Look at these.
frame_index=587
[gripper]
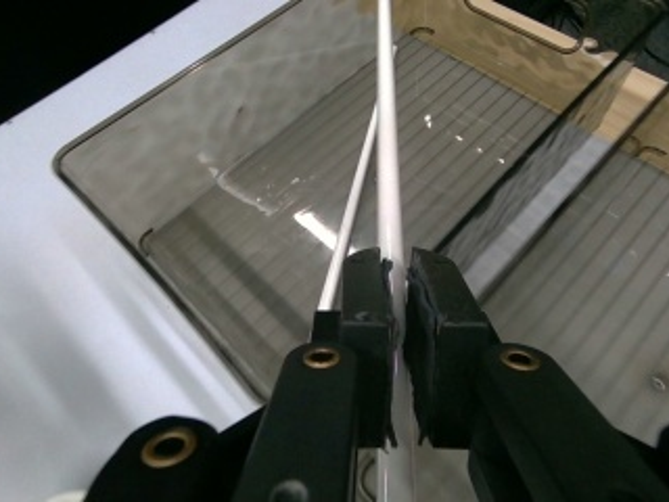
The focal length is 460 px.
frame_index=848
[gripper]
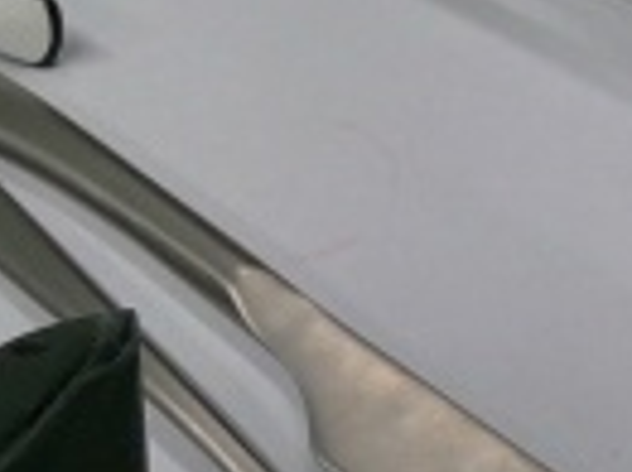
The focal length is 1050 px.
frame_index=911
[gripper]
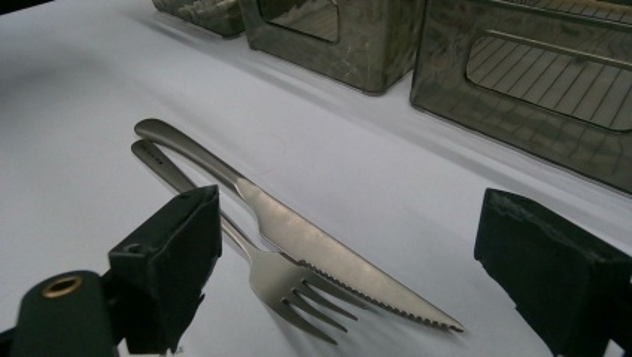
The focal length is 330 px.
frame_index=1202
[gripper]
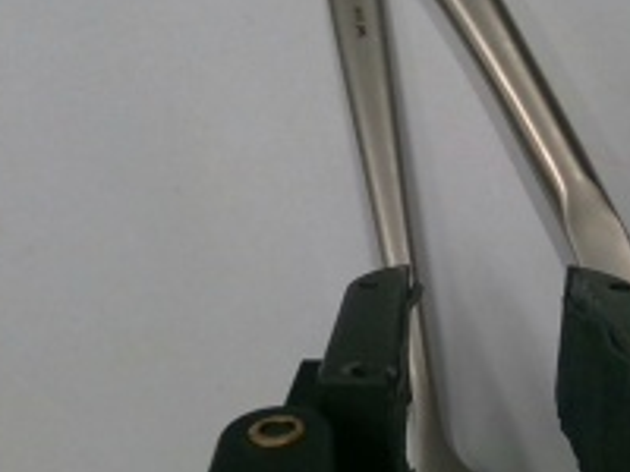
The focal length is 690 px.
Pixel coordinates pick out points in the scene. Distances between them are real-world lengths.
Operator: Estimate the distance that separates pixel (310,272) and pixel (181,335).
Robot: The segment joining pixel (310,272) and pixel (181,335) has a length of 30 millimetres.
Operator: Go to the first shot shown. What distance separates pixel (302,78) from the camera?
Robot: The image puts pixel (302,78) at a depth of 285 millimetres.
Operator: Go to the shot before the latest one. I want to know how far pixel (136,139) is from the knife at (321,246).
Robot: The vector from pixel (136,139) to the knife at (321,246) has a length of 158 millimetres.
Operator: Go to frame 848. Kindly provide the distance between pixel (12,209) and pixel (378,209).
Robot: The vector from pixel (12,209) to pixel (378,209) has a length of 70 millimetres.
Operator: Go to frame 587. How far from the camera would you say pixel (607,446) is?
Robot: The camera is separated from pixel (607,446) by 51 millimetres.
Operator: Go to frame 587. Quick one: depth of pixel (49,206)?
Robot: The camera sees pixel (49,206) at a depth of 292 millimetres.
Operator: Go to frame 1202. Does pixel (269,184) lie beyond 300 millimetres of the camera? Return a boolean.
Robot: False
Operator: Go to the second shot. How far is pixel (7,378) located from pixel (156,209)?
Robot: The 3D distance between pixel (7,378) and pixel (156,209) comes to 120 millimetres.
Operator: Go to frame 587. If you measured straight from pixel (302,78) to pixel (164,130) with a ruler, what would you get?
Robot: The vector from pixel (302,78) to pixel (164,130) has a length of 95 millimetres.
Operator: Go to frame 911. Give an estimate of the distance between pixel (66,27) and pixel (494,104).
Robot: The actual distance between pixel (66,27) and pixel (494,104) is close to 463 millimetres.
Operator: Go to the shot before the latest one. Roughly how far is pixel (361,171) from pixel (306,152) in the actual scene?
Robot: Pixel (306,152) lies at a distance from pixel (361,171) of about 38 millimetres.
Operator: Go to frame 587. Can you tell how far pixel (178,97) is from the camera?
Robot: Relative to the camera, pixel (178,97) sits at a depth of 231 millimetres.
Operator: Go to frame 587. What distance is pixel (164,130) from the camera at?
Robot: The z-distance from the camera to pixel (164,130) is 237 millimetres.
